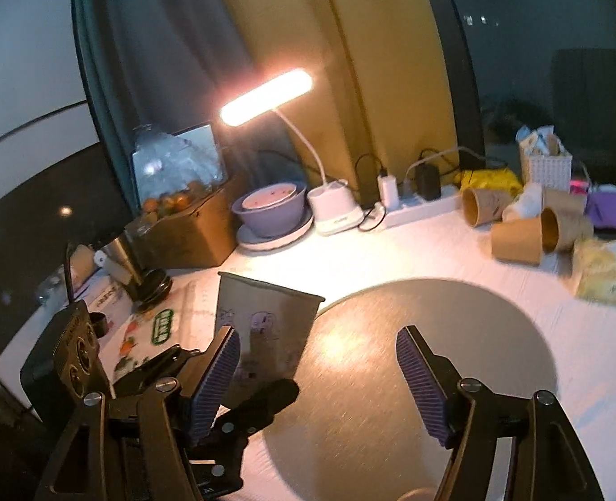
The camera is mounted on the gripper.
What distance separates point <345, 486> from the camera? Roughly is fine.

The camera is separated from point <345, 486> by 7 in.

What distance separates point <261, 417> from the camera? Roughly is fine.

The camera is separated from point <261, 417> by 5 in.

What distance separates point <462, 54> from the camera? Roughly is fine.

The camera is separated from point <462, 54> by 16 in.

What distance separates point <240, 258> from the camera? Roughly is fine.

The camera is separated from point <240, 258> by 23 in.

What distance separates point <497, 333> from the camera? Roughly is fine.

The camera is separated from point <497, 333> by 10 in.

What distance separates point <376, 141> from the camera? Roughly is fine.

The camera is separated from point <376, 141> by 20 in.

